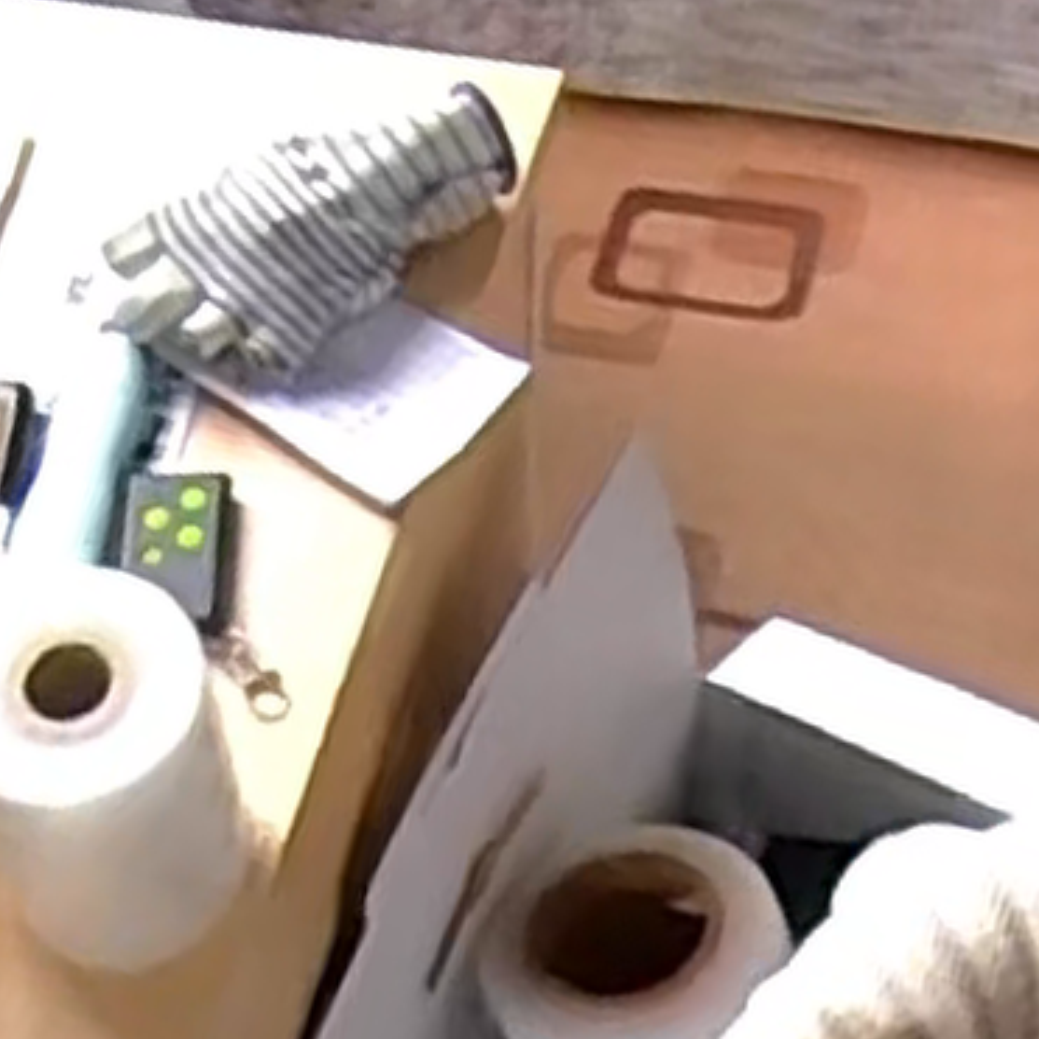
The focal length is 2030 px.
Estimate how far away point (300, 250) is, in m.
0.732
